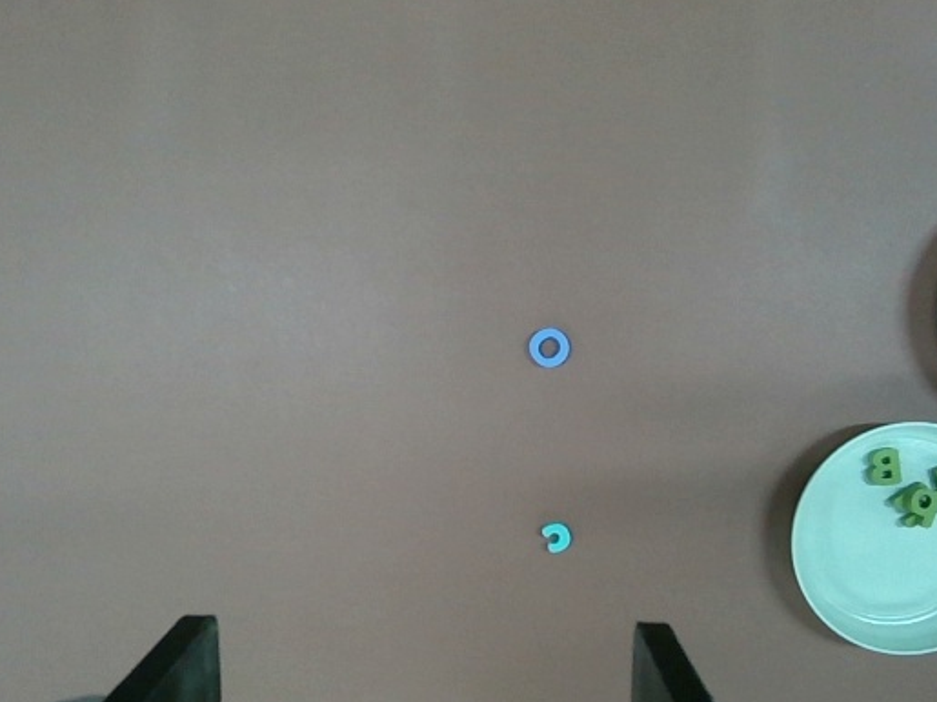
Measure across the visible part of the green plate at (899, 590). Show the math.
Actual size ≈ 19.6 cm
Opposite edges: (911, 422), (911, 653)
Size in pixels = 653 − 422 = 231 px
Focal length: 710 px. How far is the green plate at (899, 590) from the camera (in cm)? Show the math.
Depth = focal length × actual size / size in pixels = 710 × 19.6 / 231 = 60.2 cm
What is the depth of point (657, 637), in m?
0.140
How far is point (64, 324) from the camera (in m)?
0.600
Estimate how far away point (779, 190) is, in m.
0.587
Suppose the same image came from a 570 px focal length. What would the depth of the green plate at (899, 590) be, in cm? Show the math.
Depth = focal length × actual size / size in pixels = 570 × 19.6 / 231 = 48.4 cm
